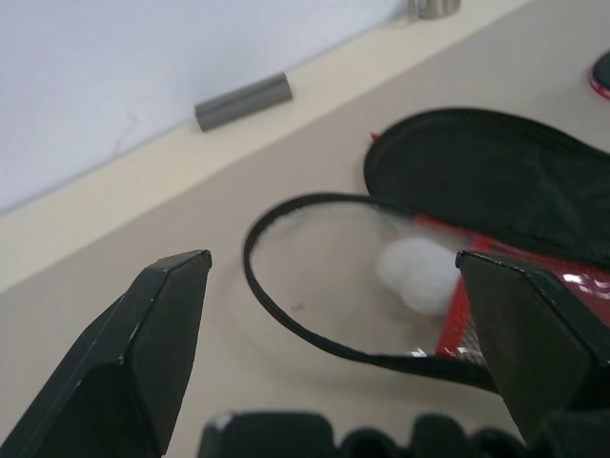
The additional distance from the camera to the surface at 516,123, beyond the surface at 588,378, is 31 centimetres.
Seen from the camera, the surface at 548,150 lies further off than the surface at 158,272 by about 26 centimetres.
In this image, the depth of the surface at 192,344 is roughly 9 centimetres.
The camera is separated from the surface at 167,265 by 8 centimetres.
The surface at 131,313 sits 7 centimetres from the camera.
